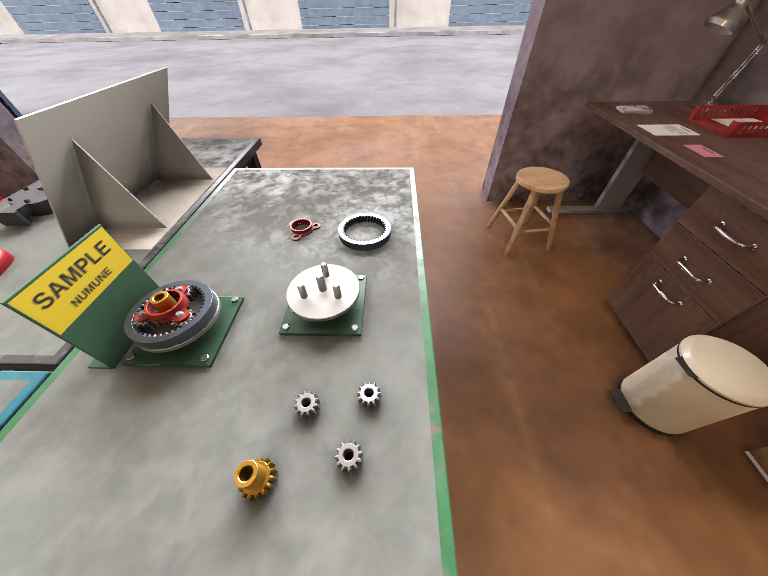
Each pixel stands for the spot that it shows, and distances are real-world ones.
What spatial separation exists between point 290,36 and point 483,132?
36.670ft

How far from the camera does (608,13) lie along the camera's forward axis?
143.7 centimetres

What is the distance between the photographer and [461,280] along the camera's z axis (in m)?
1.662

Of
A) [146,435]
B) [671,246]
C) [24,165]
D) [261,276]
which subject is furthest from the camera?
[24,165]

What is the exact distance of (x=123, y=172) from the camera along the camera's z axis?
0.692m

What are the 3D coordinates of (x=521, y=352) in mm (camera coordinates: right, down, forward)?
(679, 319, 1330)

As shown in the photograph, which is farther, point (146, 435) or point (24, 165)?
point (24, 165)

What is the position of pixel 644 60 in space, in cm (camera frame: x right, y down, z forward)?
(152.3, -133.0, 157.4)

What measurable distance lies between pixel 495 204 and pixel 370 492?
2331mm

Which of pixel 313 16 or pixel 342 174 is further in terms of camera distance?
pixel 313 16

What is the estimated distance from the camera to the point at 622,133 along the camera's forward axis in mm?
1861

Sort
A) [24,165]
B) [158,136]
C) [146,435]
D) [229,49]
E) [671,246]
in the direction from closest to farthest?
1. [146,435]
2. [158,136]
3. [671,246]
4. [24,165]
5. [229,49]

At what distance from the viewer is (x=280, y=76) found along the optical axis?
5684mm

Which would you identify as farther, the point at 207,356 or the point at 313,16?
the point at 313,16

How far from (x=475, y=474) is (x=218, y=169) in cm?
140.3

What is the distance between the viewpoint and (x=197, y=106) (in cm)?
428.3

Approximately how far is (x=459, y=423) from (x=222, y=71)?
27.719 feet

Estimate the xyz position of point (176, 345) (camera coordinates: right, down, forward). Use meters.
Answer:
(-0.309, 0.086, 0.401)

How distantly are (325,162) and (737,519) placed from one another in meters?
3.367

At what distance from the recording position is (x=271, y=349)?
0.441 meters

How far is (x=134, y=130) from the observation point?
67.4 cm

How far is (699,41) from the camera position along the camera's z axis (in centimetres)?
150.8

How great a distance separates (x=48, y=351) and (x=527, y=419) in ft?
4.630
